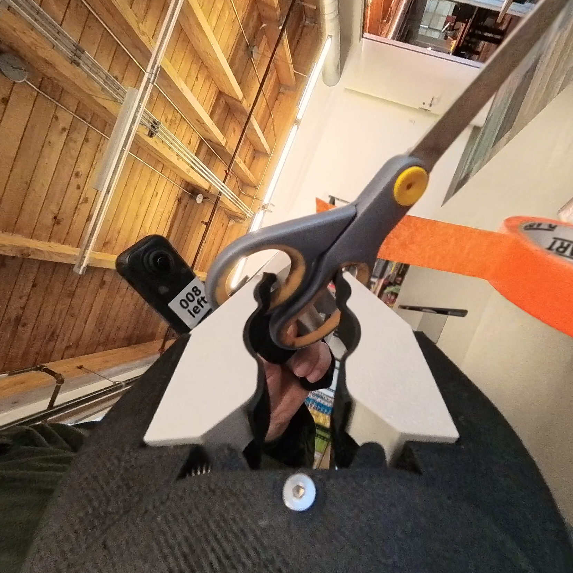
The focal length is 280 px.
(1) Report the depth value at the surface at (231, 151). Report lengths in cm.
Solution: 398.7
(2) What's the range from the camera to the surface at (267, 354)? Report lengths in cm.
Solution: 18.9
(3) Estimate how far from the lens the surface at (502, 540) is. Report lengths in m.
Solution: 0.041
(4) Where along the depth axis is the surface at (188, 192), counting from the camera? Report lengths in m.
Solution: 3.880
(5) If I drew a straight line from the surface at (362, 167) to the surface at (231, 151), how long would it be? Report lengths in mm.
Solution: 2210
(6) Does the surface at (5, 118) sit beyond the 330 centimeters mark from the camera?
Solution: No
